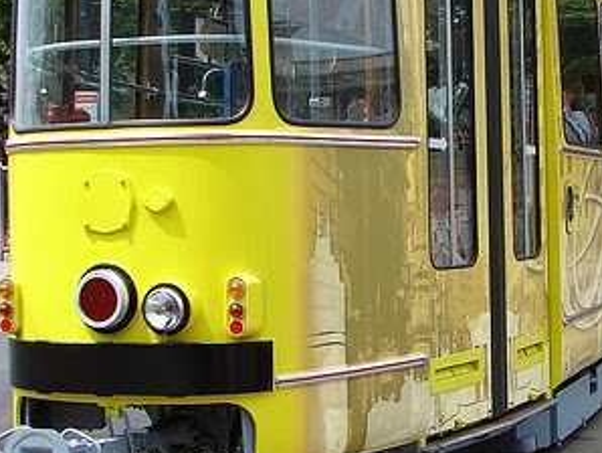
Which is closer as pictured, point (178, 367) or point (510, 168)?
point (178, 367)

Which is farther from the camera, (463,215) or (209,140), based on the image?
(463,215)

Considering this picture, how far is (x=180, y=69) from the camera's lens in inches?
202

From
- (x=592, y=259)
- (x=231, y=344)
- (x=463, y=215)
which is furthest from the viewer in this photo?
(x=592, y=259)

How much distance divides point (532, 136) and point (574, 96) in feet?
3.12

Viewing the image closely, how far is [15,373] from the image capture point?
17.7 ft

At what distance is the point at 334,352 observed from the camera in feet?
17.0

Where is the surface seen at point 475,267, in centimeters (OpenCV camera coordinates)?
(80, 19, 599)

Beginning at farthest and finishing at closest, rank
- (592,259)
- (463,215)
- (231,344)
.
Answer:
(592,259) → (463,215) → (231,344)

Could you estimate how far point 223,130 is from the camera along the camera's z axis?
16.5 ft

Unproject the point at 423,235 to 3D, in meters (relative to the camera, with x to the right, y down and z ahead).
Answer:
(0.53, 0.04, 5.63)

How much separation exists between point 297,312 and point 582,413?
3.20m

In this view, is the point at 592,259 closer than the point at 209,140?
No

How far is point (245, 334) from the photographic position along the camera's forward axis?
4.95 m

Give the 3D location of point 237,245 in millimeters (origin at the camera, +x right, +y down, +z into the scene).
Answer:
(-240, 72, 4989)

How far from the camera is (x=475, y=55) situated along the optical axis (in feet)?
19.8

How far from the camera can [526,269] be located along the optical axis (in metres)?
6.51

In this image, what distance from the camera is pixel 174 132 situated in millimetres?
5068

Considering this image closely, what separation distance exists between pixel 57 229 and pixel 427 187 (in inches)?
62.3

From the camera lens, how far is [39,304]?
532 centimetres

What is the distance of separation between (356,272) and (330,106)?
0.68m

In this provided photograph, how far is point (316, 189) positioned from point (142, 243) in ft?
2.32

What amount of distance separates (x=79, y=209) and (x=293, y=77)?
39.0 inches
